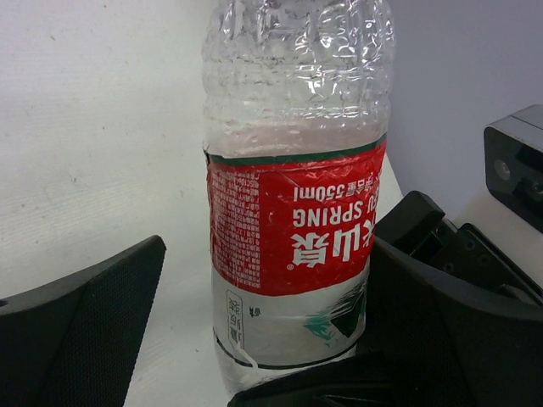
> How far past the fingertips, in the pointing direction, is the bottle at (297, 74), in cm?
1.6
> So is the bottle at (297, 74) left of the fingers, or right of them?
right
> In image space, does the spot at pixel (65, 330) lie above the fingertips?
no
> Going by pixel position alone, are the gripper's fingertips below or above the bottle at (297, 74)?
below
